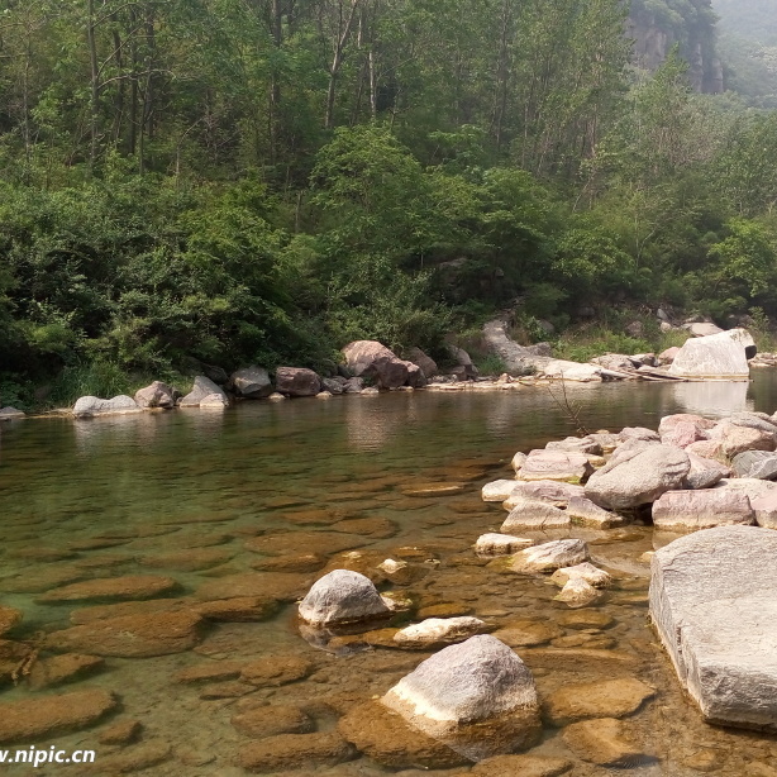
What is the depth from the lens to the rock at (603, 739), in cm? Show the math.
Edges: (564, 740), (642, 741)
Real span across the line of sight ≈ 35.7 cm
Apparent span = √((642 − 564)² + (741 − 740)²) = 78 px
Focal length ≈ 810 px
Distance from the camera = focal length × real span / apparent span = 810 × 35.7 / 78 = 370.7 cm
